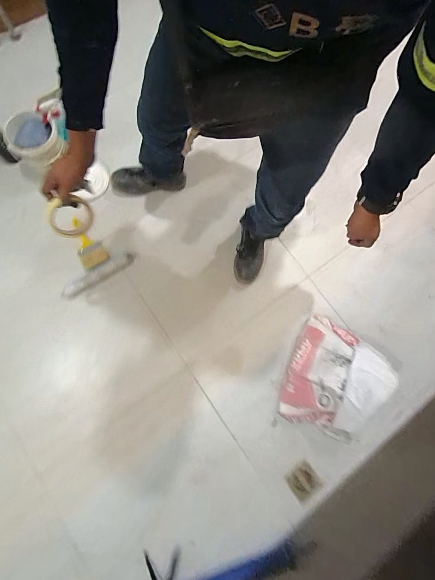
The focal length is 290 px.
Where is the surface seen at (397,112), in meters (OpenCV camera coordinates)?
(0.257, -0.255, 0.392)

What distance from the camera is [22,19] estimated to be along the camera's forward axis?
1.283 m

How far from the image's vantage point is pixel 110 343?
1.112 metres

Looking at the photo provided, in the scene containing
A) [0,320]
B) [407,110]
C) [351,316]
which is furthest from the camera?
[351,316]

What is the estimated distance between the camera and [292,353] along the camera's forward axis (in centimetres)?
116.1

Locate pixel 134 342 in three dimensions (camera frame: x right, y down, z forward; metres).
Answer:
(-0.324, 0.198, 1.125)

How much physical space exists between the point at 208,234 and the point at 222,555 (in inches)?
44.59

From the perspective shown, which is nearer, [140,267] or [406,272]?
[140,267]

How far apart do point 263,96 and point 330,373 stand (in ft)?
2.884

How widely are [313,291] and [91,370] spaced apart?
927 millimetres

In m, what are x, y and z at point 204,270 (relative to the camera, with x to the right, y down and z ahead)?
(-0.055, -0.087, 1.194)

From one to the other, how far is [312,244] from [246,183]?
397 millimetres

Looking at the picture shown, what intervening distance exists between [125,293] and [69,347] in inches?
10.98

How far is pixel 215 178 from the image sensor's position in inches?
49.02

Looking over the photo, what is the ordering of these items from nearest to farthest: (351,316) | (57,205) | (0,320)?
1. (57,205)
2. (0,320)
3. (351,316)

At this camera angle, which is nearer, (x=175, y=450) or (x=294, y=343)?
(x=175, y=450)

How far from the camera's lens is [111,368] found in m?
1.094

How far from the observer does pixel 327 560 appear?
3.361ft

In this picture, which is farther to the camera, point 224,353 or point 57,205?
point 224,353

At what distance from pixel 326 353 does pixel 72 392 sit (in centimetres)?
92.0

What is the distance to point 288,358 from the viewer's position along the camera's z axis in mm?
1157

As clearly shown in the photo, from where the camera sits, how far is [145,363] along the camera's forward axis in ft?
3.618

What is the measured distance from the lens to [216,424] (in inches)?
43.14
